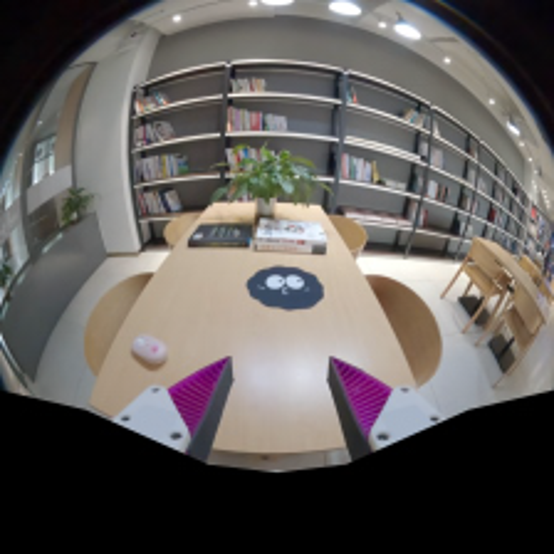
(1) does the camera sit more than 50 centimeters from the potted plant at <270, 176>
Solution: Yes
(2) Estimate the distance between the camera and the dark box at <218, 236>.
Solution: Approximately 81.8 centimeters
(3) Estimate depth: the light wooden table at <248, 335>.
Solution: Approximately 46.9 centimeters
(4) How far back from the lens is the small pale mouse at <149, 349>?
Solution: Approximately 36.8 centimeters
(5) I wonder if the spot at <327, 362> is further away from the camera than the spot at <147, 122>.
Solution: No
(6) Checking: how far is the spot at <191, 236> from my camera right now?
Solution: Approximately 80.9 centimeters
